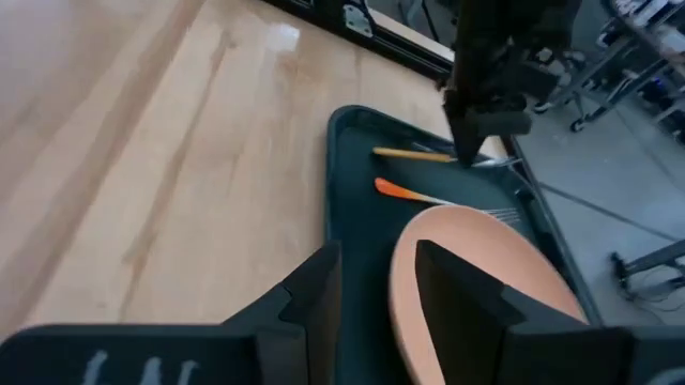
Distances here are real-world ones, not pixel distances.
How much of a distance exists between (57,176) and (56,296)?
0.090 metres

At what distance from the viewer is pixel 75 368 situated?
37mm

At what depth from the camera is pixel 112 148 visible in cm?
27.8

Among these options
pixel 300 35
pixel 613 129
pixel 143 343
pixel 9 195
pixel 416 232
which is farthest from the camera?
pixel 613 129

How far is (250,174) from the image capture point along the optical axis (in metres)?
0.325

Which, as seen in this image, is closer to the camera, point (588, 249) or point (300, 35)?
point (300, 35)

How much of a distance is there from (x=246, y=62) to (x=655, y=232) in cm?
362.4

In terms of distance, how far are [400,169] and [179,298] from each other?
289 mm

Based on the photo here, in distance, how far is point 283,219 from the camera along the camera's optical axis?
0.312 m

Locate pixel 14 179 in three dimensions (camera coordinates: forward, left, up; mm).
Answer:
(232, 223, 9)

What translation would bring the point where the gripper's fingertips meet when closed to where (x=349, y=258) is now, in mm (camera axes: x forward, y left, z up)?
(211, 6, -42)

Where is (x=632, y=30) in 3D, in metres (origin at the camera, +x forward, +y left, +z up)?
(2.686, -2.245, 1.267)

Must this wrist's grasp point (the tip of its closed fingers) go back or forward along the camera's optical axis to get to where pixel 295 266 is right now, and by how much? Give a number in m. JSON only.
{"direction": "forward", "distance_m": 0.182}

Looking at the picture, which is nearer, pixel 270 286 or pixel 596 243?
pixel 270 286

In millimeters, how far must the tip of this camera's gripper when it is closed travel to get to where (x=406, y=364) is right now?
177

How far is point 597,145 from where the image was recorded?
347.1 cm

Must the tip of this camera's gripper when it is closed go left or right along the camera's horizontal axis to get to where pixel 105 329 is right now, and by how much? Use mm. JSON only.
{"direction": "left", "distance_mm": 35}

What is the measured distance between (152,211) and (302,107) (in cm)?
21.8

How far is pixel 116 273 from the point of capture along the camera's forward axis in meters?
0.227

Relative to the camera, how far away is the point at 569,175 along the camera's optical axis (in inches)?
107.35

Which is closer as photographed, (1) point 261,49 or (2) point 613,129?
(1) point 261,49

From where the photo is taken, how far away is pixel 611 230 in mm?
2499

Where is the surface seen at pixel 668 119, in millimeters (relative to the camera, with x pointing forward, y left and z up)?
(4323, -4070, 924)

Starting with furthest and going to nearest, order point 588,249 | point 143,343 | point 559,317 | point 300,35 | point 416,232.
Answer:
point 588,249 > point 300,35 > point 416,232 > point 559,317 > point 143,343

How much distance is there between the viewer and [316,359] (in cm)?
6.6

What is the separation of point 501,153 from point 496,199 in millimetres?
132

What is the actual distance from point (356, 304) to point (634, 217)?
3436 millimetres
